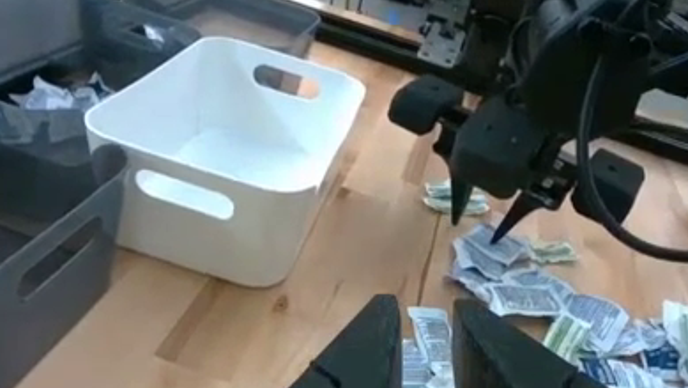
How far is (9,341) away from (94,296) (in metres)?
0.068

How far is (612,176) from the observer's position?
1.330 feet

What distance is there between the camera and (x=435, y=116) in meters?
0.439

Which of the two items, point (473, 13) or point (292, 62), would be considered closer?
point (292, 62)

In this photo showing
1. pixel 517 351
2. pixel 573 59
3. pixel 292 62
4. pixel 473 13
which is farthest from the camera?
pixel 473 13

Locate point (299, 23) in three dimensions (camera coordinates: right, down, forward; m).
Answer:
(-0.051, -0.199, 0.687)

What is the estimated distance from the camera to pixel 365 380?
7.1 cm

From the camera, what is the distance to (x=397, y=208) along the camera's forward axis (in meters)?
0.490

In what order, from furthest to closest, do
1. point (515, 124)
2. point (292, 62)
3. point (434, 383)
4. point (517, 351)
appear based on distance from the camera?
point (292, 62) → point (515, 124) → point (434, 383) → point (517, 351)

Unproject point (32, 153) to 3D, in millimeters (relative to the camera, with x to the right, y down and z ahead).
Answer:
(-183, -24, 350)

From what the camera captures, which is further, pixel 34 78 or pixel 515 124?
pixel 34 78

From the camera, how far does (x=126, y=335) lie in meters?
0.323

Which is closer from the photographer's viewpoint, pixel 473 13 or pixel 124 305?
pixel 124 305

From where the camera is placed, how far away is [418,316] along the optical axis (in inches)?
15.02

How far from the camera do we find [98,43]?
546 mm

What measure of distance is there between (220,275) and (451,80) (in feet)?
1.631

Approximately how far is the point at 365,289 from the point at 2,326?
0.217 meters

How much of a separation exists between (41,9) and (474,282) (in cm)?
41.9

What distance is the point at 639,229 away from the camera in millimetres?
557

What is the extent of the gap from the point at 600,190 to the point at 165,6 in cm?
49.8

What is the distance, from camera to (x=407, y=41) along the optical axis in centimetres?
81.8

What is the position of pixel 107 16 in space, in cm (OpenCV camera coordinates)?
(-21.2, -15.9, 53.6)

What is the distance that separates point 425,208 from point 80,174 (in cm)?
27.5
